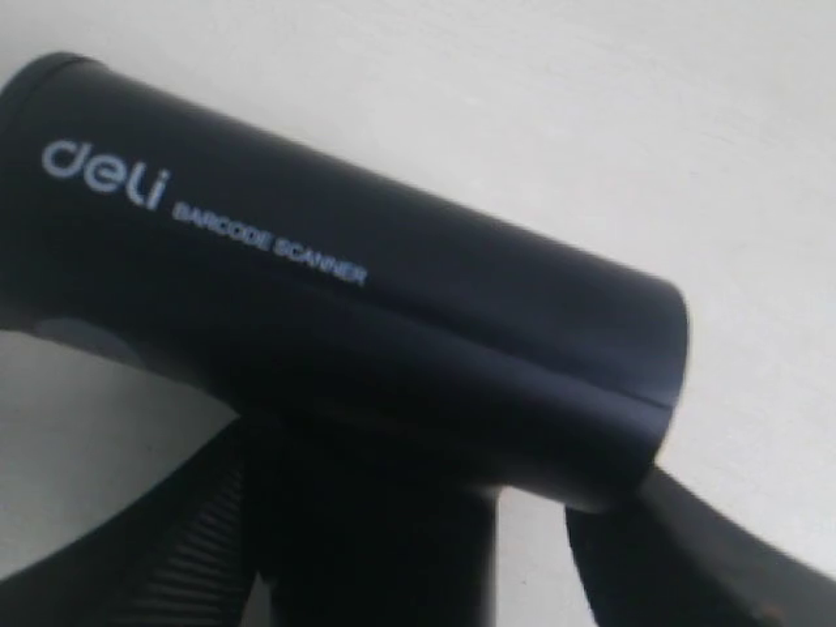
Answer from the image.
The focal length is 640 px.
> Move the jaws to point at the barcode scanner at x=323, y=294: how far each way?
1.3 cm left and 4.5 cm up
